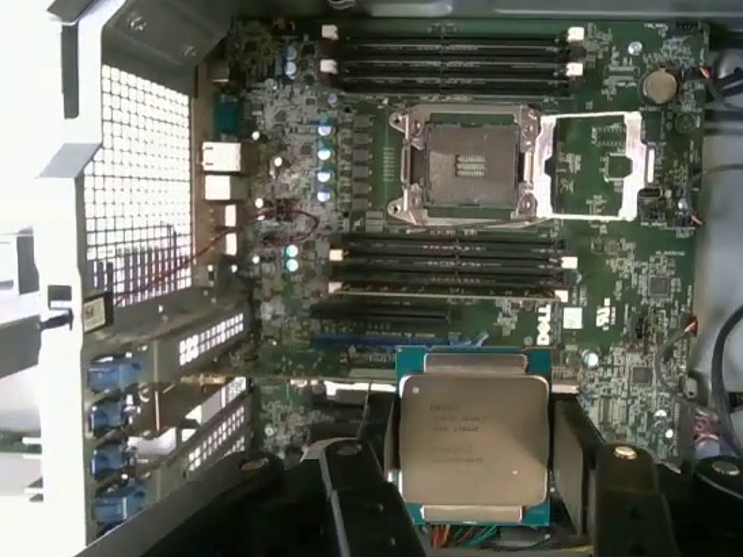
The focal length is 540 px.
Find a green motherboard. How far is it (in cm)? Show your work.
Location: (467, 184)
Edges: (253, 232), (694, 241)
Size in the image = √((694 - 253)² + (241 - 232)²) = 441 px
Physical size ≈ 28.2 cm
Distance from the camera = focal length × physical size / size in the image = 540 × 28.2 / 441 = 34.5 cm
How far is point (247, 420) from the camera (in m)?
0.358
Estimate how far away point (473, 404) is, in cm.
15.5
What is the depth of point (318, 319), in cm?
35.3
